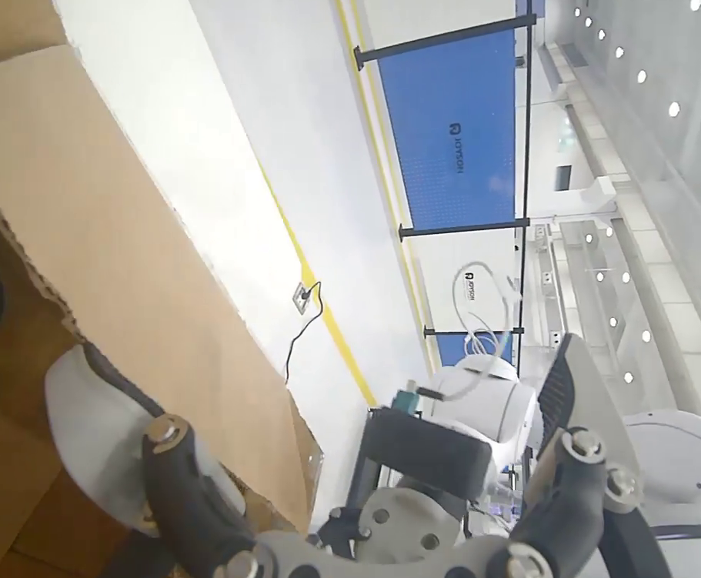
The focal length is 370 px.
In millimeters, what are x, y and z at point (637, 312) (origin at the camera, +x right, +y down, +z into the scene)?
(4577, 350, 5385)

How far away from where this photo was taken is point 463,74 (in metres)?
2.386

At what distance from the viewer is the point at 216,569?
59 millimetres

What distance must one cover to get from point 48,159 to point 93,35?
271 millimetres

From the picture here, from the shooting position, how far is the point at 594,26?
6.615m

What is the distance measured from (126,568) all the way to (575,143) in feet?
26.902

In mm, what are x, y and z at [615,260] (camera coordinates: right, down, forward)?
(4506, -513, 5862)

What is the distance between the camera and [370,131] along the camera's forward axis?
2872 mm

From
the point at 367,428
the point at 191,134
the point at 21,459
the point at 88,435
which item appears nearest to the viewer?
the point at 88,435

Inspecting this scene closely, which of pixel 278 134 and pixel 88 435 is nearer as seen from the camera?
pixel 88 435

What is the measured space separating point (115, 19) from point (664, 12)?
826.0cm

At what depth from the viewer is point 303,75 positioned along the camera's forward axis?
77.66 inches

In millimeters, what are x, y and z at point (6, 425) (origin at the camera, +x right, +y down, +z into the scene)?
(-230, 89, 243)

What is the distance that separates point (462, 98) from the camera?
249.6 centimetres

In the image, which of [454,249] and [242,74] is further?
[454,249]

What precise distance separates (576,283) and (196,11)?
21.558 feet

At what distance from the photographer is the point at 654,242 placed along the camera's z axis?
5.479 metres

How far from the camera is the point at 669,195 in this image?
5.600 meters

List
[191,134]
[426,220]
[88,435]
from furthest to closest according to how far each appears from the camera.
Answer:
[426,220], [191,134], [88,435]

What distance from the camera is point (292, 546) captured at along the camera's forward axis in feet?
0.197

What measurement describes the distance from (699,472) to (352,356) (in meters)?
2.123

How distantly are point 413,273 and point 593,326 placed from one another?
13.289 feet
